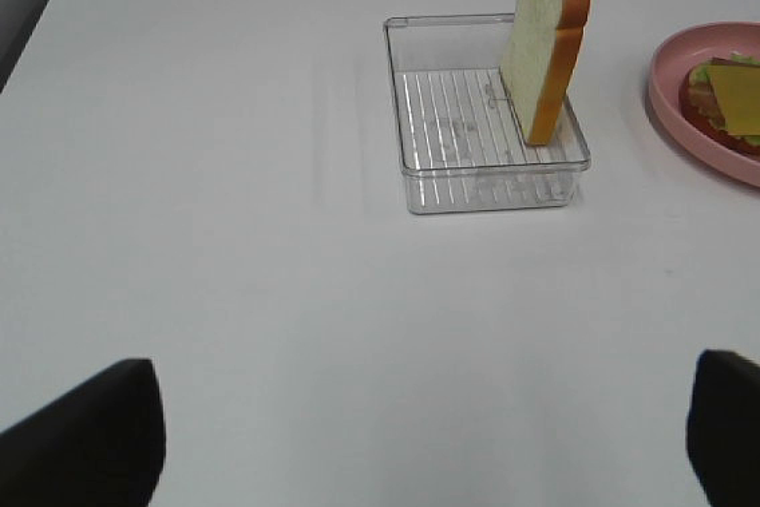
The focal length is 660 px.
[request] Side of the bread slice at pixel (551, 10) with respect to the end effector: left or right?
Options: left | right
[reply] right
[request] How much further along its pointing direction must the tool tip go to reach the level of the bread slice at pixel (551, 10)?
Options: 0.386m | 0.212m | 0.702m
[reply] 0.386m
